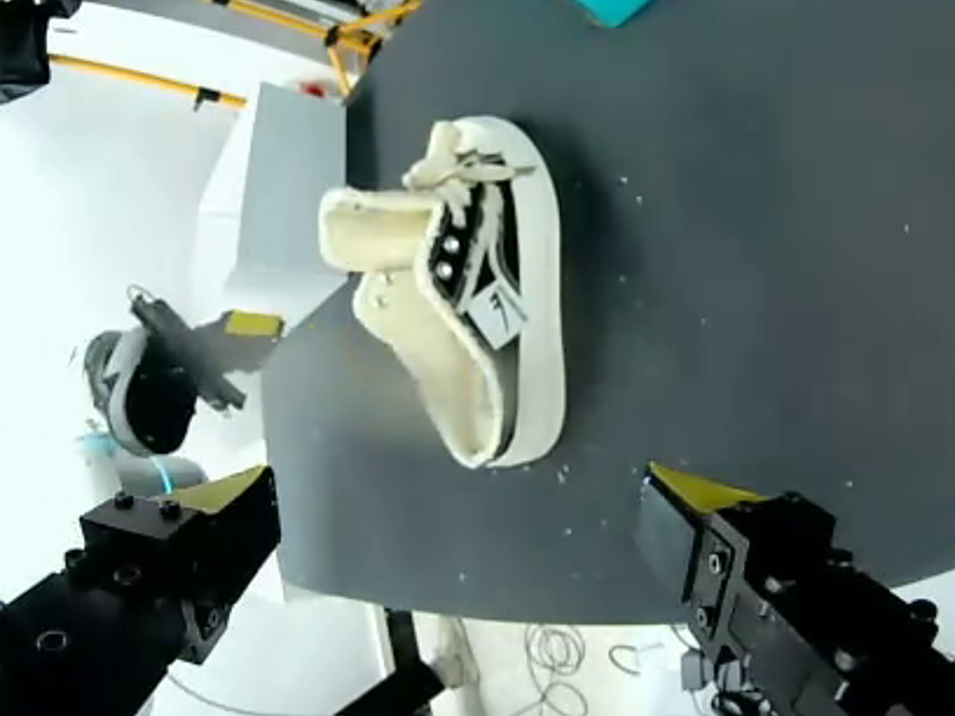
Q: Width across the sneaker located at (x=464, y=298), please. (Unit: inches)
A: Approx. 5.3in.
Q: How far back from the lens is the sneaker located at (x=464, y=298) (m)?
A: Approx. 0.295m.
